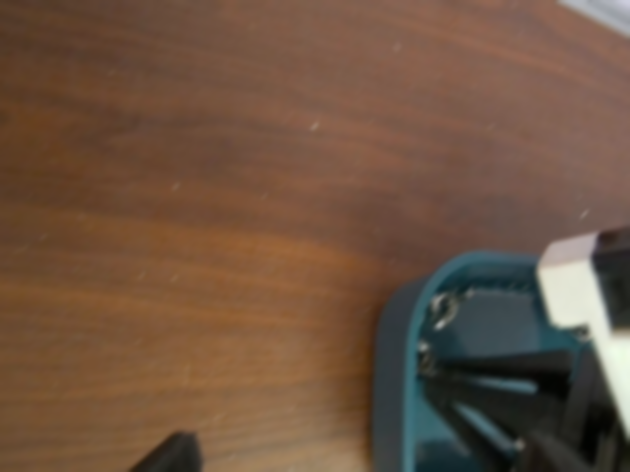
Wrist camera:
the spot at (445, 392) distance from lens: 18.7 centimeters.
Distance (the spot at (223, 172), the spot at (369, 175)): 9.6 centimeters.
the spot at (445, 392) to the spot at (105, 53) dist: 26.0 centimeters.
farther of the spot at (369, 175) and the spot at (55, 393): The spot at (369, 175).
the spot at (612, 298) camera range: 11.4 centimeters.
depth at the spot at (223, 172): 21.2 centimeters.
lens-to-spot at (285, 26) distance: 23.7 centimeters.
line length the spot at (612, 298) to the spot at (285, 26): 23.5 centimeters.
